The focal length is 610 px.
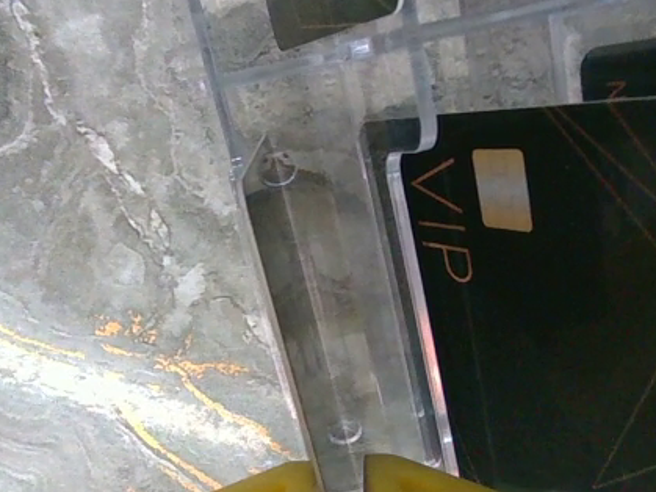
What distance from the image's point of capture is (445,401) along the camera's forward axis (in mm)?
106

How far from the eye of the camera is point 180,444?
0.455 ft

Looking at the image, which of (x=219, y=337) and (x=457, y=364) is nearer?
(x=457, y=364)

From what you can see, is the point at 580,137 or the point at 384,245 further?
the point at 384,245

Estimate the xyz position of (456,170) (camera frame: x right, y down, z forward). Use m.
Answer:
(0.018, -0.011, 0.085)

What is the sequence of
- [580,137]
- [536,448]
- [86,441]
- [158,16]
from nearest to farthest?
[580,137] < [536,448] < [158,16] < [86,441]

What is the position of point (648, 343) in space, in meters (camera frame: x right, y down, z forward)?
(0.037, 0.011, 0.070)

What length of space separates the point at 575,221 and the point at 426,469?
39 millimetres

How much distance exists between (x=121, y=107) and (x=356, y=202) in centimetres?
5.0

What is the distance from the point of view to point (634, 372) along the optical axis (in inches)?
2.85

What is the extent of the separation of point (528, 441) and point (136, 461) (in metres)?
0.09

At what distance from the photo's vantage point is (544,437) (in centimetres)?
9.0

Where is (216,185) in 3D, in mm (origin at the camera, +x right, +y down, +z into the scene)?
(-22, -12, 124)

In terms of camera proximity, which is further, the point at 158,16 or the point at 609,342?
the point at 158,16

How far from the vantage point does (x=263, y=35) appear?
0.381 ft

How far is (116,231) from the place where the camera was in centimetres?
12.5

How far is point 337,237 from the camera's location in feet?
0.37

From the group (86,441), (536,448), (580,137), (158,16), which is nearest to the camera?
(580,137)

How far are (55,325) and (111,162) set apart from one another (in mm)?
37

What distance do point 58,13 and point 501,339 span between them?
0.317 feet

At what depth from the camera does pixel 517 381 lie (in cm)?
9.0

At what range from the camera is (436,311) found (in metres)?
0.10
